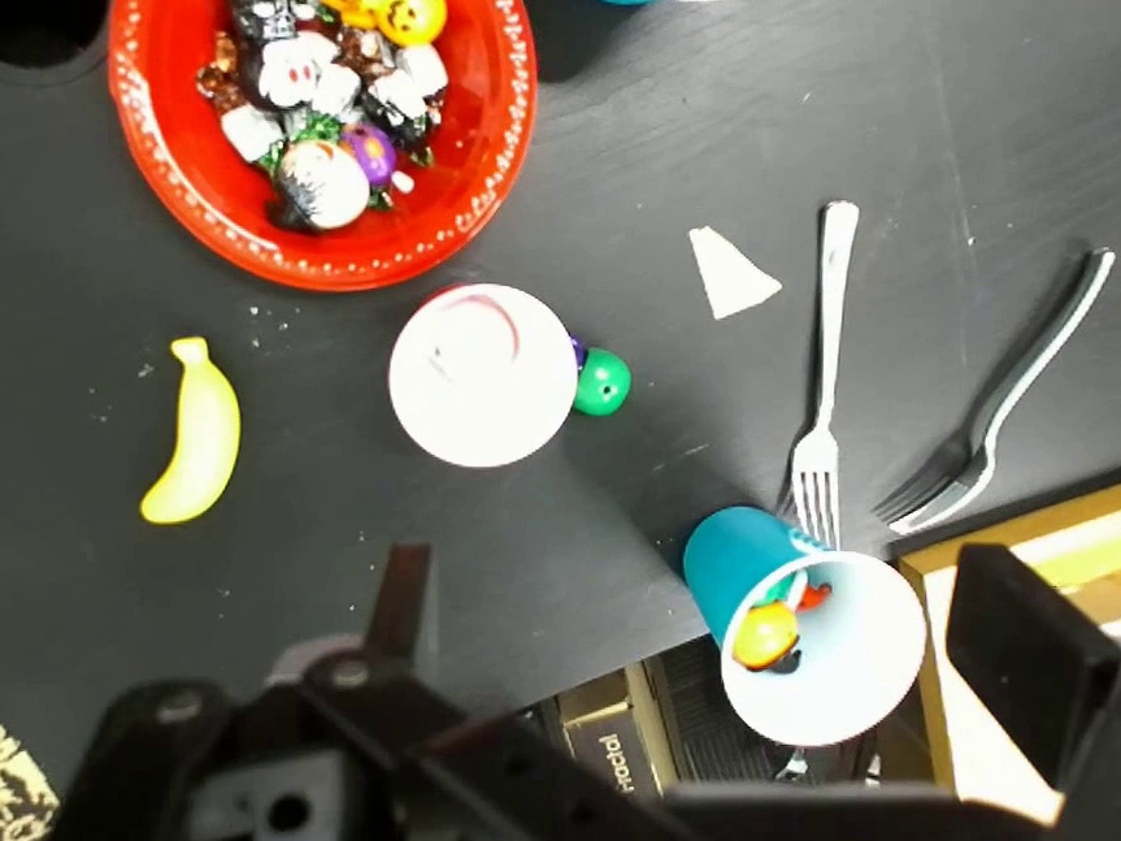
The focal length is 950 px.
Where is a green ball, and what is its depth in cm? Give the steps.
Pixel: (603, 381)
Edge pixels: (591, 415), (614, 355)
Apparent span = √((614 − 591)² + (415 − 355)²) = 64 px
Physical span ≈ 3.2 cm
Distance = focal length × physical span ÷ apparent span = 950 × 3.2 ÷ 64 = 47.5 cm
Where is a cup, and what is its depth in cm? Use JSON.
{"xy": [811, 706], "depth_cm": 47.3}
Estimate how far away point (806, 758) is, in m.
1.425
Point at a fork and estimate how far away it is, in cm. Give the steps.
Pixel: (933, 504)
Edge pixels: (911, 532), (1100, 290)
Apparent span = √((1100 − 911)² + (532 − 290)²) = 307 px
Physical span ≈ 16.5 cm
Distance = focal length × physical span ÷ apparent span = 950 × 16.5 ÷ 307 = 51.1 cm
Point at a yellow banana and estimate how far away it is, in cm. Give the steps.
Pixel: (187, 489)
Edge pixels: (181, 521), (211, 362)
Apparent span = √((211 − 181)² + (521 − 362)²) = 162 px
Physical span ≈ 8.2 cm
Distance = focal length × physical span ÷ apparent span = 950 × 8.2 ÷ 162 = 48.1 cm
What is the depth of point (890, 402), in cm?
53.9
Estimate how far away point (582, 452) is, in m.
0.521
